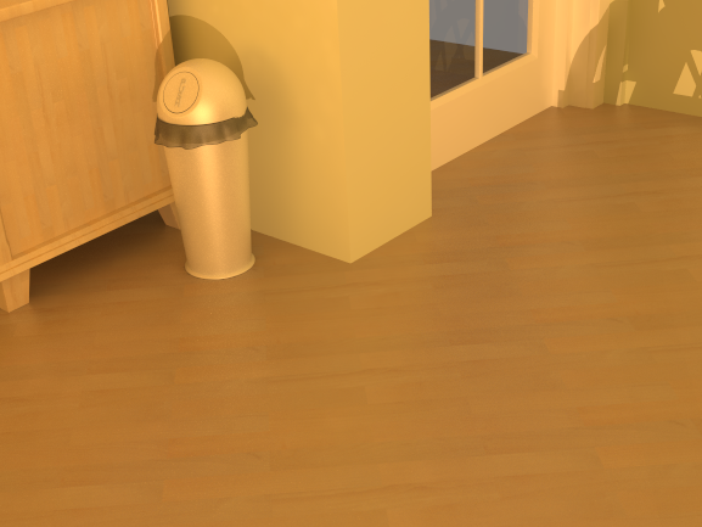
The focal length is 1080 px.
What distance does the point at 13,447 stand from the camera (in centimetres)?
209

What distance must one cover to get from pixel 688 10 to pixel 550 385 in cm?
169

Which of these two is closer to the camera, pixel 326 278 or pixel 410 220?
pixel 326 278

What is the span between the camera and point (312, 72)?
2.57 meters

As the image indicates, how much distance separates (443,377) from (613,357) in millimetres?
360

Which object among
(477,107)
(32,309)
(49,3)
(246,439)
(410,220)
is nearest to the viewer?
(246,439)

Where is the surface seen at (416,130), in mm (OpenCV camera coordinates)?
(166, -340, 2805)

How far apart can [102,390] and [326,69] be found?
2.97ft

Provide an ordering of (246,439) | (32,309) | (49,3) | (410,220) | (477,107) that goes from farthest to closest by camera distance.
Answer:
(477,107), (410,220), (32,309), (49,3), (246,439)

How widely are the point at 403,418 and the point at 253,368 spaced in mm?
371

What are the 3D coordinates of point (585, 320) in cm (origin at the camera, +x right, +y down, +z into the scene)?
(52, 13, 244)

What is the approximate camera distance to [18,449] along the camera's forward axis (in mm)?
2087

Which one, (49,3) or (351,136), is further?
(351,136)

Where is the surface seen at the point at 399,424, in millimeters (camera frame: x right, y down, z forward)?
(94, 314, 2118)

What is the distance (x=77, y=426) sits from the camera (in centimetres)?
215

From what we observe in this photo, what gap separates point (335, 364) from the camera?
7.61 ft

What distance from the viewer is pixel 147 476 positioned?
200cm

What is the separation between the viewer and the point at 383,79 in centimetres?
264

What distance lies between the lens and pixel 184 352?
2391 millimetres

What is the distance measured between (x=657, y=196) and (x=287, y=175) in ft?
3.33

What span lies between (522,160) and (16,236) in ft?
4.99

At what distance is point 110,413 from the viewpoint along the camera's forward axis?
219 centimetres

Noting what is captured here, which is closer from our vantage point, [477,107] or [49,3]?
[49,3]
